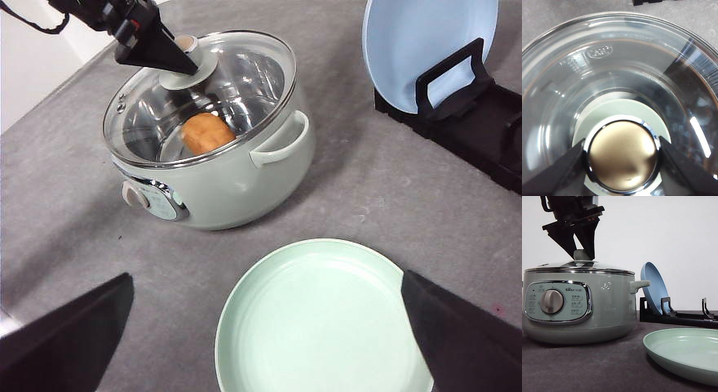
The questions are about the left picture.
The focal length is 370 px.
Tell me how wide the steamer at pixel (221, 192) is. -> ~220 mm
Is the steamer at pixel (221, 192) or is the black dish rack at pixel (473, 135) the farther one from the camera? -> the black dish rack
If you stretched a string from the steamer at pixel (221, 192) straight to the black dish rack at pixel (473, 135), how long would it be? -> ~315 mm
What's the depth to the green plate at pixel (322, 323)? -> ~364 mm
